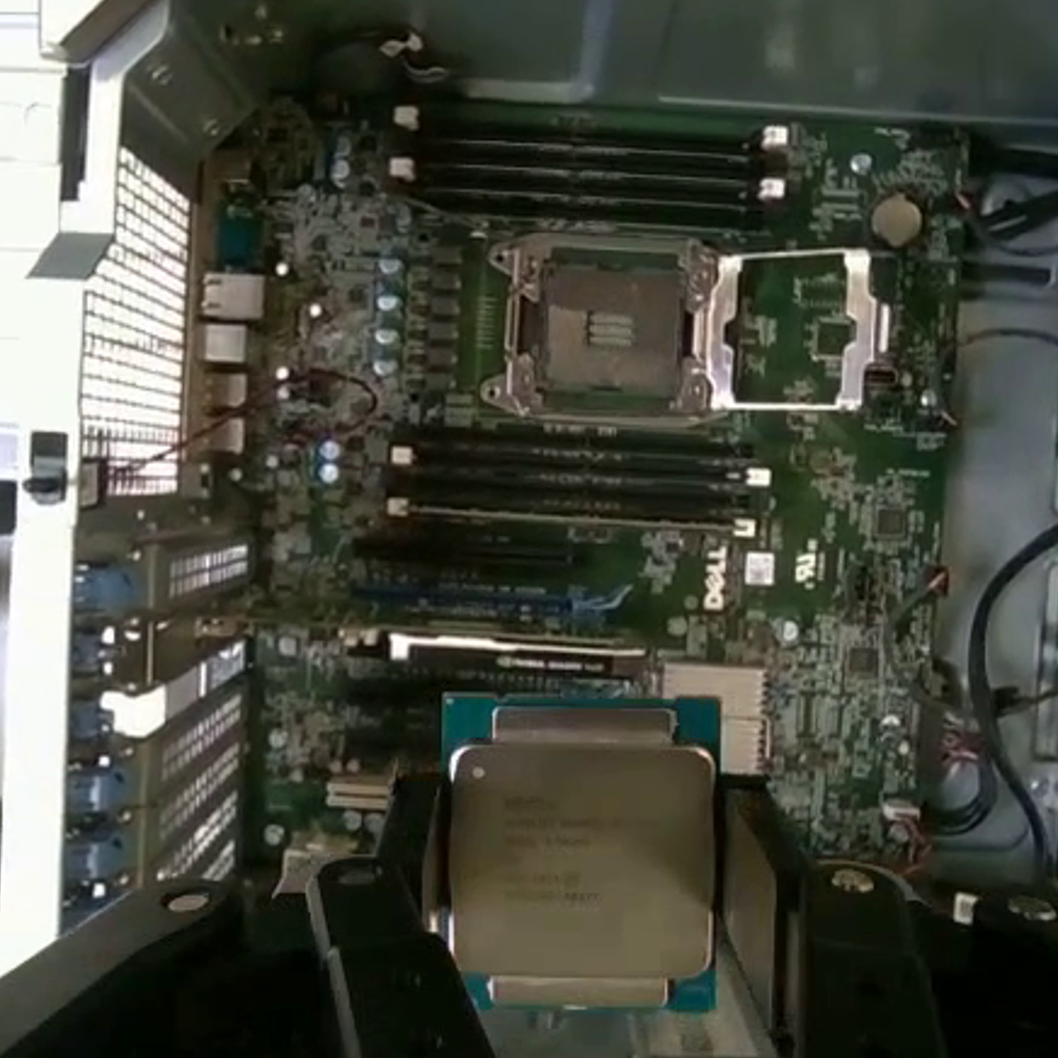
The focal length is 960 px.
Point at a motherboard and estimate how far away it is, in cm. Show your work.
Location: (593, 382)
Edge pixels: (222, 480), (942, 480)
Apparent span = 942 − 222 = 720 px
Actual span ≈ 29.9 cm
Distance from the camera = focal length × actual span ÷ apparent span = 960 × 29.9 ÷ 720 = 39.9 cm
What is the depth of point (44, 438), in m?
0.253
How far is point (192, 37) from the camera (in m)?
0.284
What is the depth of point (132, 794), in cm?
29.6
